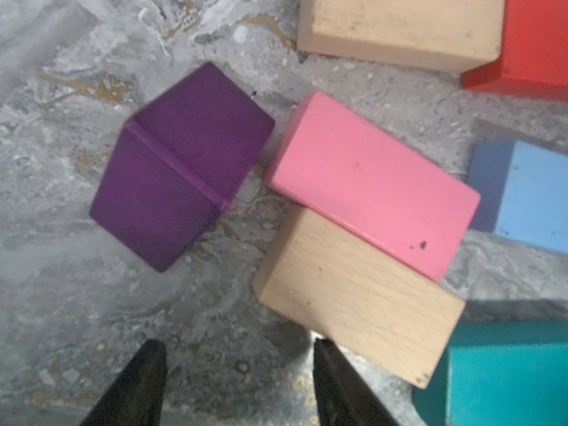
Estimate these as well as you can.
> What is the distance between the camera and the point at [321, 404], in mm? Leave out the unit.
101
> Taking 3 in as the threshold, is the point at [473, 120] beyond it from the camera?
yes
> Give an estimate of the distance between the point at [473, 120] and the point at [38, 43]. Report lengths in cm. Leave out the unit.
14.4
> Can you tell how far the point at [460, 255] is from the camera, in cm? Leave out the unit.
12.0
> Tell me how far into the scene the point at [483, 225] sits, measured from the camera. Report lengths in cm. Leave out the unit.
10.8
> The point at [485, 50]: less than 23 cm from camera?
yes
